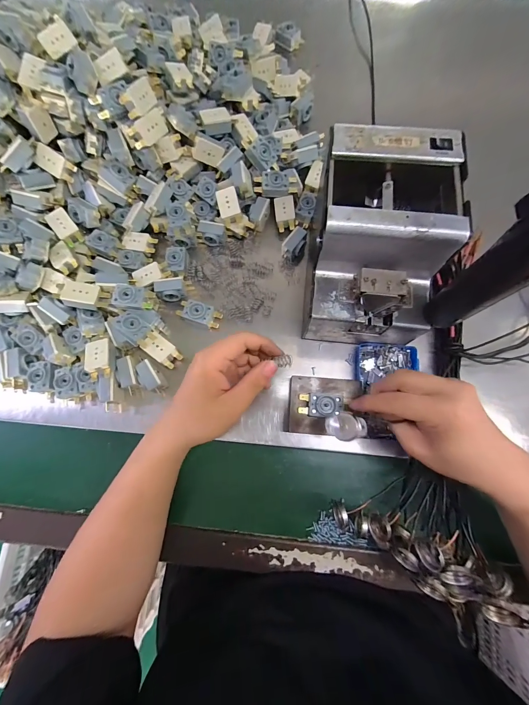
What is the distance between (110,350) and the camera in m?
0.333

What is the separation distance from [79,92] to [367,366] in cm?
48.8

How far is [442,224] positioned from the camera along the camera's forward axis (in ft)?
0.781

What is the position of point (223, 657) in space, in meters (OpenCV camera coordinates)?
(-0.037, 0.278, 0.256)

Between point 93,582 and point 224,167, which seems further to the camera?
point 224,167

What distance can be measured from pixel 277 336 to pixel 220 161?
259mm

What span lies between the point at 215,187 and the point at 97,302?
221mm

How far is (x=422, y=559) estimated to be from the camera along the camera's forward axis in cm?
26.3

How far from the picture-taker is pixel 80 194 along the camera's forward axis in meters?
0.393

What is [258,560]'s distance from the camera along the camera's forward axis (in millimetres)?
322

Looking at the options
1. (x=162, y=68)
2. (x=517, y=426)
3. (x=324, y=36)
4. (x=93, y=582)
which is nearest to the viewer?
(x=93, y=582)

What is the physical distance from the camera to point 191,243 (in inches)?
15.75

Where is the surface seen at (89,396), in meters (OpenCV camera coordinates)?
(-0.217, 0.054, 0.350)

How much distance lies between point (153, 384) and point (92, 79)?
0.369 metres

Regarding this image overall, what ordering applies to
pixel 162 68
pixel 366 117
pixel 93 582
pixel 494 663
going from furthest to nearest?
1. pixel 494 663
2. pixel 366 117
3. pixel 162 68
4. pixel 93 582

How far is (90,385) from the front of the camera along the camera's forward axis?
13.47 inches

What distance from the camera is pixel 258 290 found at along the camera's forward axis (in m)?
0.377

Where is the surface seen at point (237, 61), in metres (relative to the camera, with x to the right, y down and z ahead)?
(-0.039, -0.418, 0.404)

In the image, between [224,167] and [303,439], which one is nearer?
[303,439]

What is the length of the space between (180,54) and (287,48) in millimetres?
212

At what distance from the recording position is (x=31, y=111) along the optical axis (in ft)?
1.090

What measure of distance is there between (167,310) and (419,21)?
61.5 cm

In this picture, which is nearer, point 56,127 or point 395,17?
point 56,127
